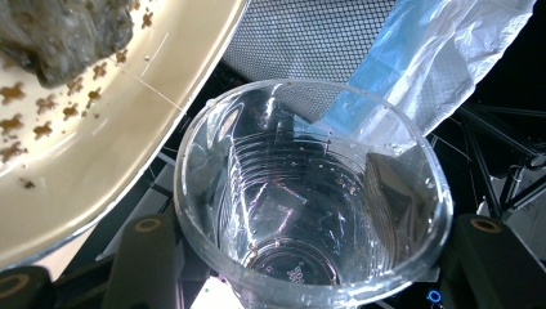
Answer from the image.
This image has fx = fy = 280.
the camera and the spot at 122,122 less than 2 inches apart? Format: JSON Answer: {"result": false}
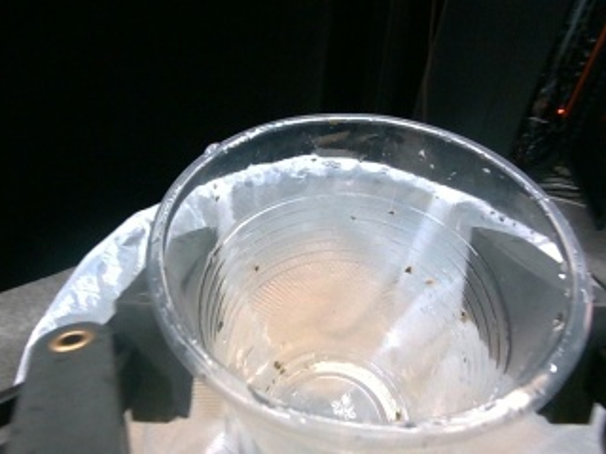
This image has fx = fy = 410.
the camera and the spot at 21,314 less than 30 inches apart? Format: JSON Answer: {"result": false}
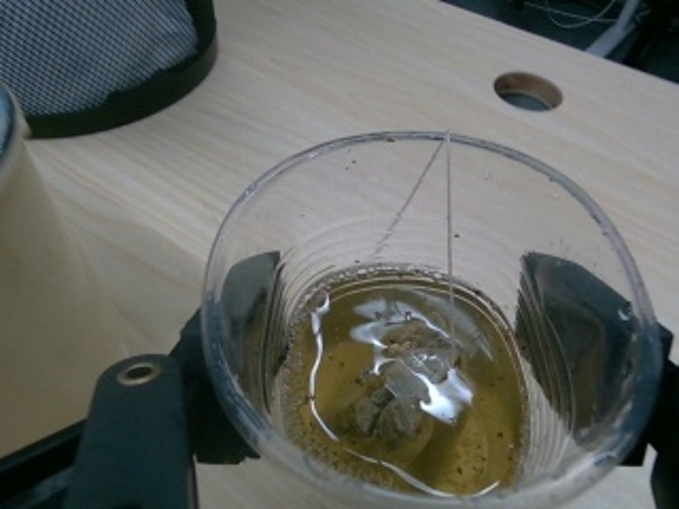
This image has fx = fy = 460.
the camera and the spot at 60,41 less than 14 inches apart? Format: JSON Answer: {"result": true}
